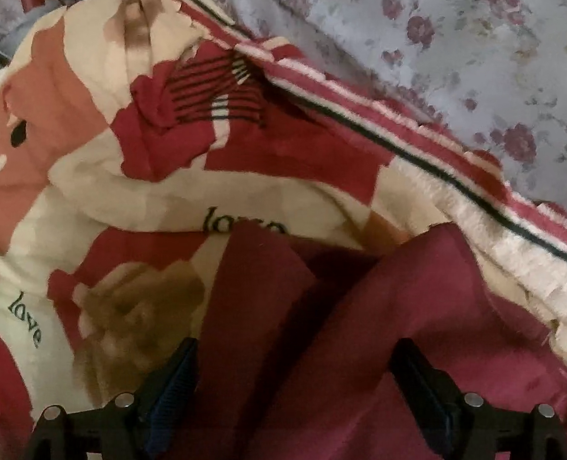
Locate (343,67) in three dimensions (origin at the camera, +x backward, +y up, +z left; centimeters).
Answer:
(-17.7, 12.1, -4.2)

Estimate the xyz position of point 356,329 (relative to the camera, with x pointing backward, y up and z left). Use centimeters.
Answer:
(-9.6, -3.6, -2.7)

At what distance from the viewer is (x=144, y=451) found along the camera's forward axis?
48 mm

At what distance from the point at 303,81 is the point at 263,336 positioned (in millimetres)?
167

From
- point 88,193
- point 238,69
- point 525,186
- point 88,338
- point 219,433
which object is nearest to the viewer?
point 219,433

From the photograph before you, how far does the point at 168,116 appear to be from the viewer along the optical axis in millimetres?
197

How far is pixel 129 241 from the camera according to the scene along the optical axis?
181 millimetres

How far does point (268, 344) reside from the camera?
0.328 ft

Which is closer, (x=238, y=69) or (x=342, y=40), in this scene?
(x=342, y=40)

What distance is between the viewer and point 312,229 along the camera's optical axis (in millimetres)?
154

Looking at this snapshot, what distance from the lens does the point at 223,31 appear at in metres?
0.195

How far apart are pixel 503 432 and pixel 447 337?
0.056 m

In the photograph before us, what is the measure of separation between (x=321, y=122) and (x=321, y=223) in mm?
79

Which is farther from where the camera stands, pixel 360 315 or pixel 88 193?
pixel 88 193

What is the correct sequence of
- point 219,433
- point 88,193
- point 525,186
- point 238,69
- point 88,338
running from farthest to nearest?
point 238,69 → point 88,193 → point 88,338 → point 525,186 → point 219,433

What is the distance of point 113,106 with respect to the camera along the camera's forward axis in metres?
0.188

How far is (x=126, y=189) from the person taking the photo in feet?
0.648

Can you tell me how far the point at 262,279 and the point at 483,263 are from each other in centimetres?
13.3

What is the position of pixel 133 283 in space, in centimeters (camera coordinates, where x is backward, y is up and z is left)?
(-16.3, -3.2, 9.9)

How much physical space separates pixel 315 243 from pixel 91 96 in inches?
8.78

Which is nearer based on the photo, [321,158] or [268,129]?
[321,158]

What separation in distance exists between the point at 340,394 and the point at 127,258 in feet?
0.533

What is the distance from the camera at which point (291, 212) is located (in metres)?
0.159
